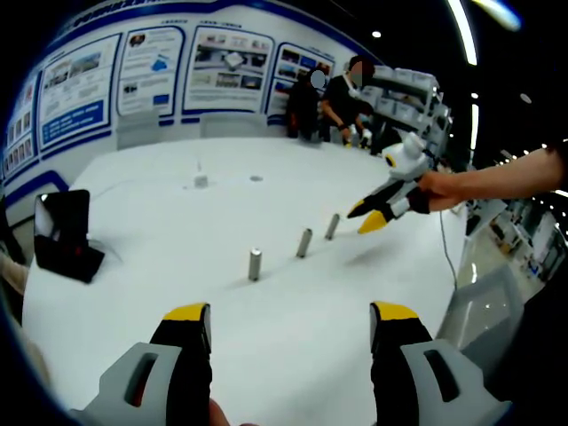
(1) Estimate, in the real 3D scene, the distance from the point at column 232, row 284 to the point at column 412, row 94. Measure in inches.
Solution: About 118.6 in apart.
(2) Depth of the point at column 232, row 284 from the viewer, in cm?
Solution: 25.1 cm, roughly.
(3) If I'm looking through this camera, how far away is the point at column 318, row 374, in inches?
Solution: 6.4 in, roughly.
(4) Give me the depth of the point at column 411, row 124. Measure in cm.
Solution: It's 174.1 cm away.
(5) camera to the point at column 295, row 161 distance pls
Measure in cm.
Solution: It's 77.2 cm away.
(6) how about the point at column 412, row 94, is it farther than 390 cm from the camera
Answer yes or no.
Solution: no
